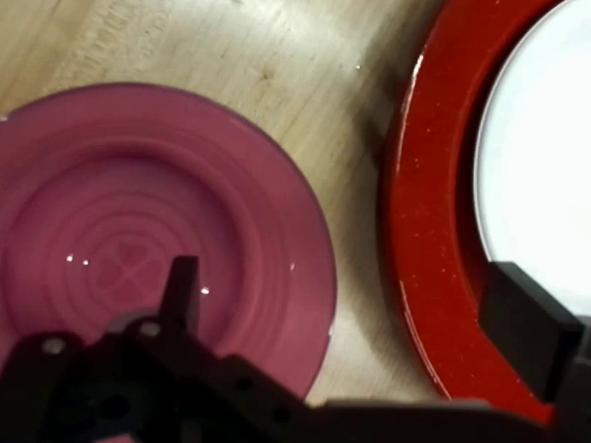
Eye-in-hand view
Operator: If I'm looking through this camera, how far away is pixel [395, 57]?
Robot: 8.4 in.
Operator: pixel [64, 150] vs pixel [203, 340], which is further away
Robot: Pixel [203, 340].
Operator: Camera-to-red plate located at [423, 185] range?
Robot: 7.7 in.
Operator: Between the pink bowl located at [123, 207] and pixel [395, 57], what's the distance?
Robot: 4.8 in.
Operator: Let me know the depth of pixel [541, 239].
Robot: 9.2 in.
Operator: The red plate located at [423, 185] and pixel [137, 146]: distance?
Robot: 4.0 in.
